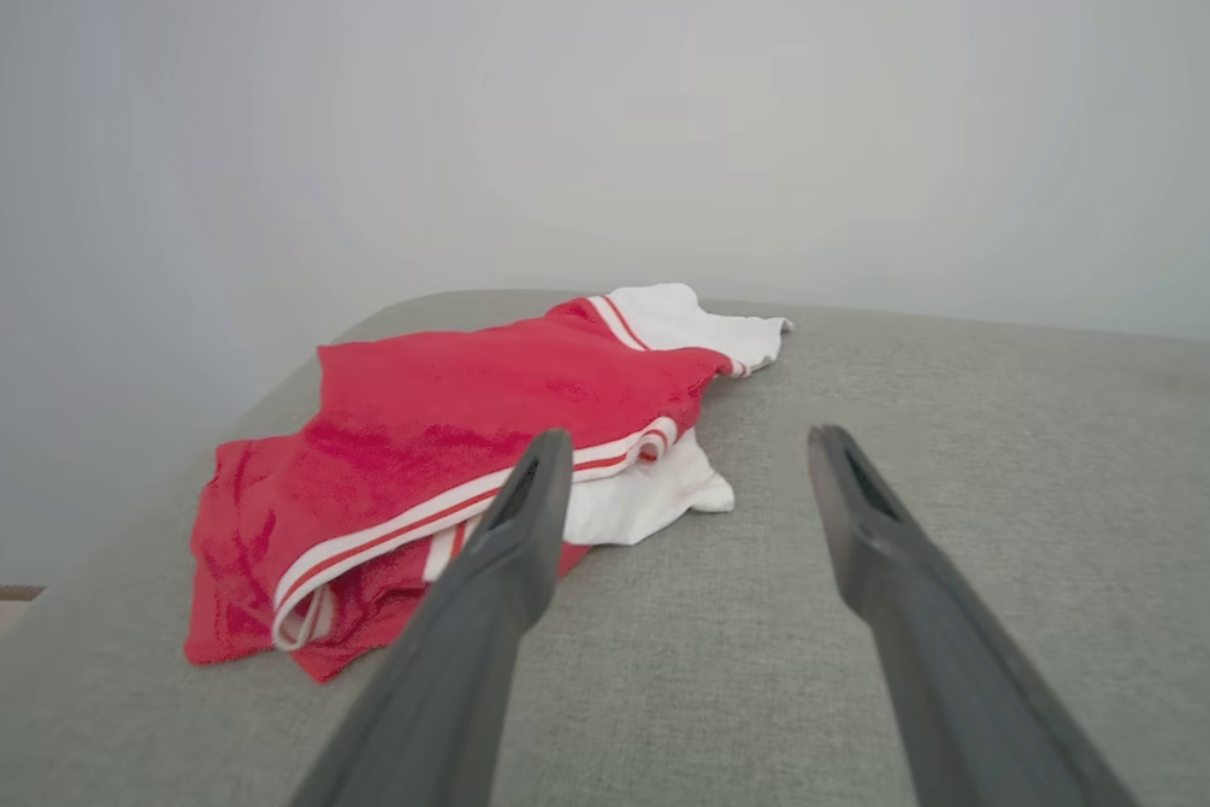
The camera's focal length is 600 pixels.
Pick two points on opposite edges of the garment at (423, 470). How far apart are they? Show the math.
True span: about 33.2 cm
Endpoints: (197, 566), (781, 319)
Span in the image = sqrt((781 - 197)^2 + (566 - 319)^2) = 634 px
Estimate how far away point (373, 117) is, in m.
0.559
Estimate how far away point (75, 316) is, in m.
0.609
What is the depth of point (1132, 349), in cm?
40.9
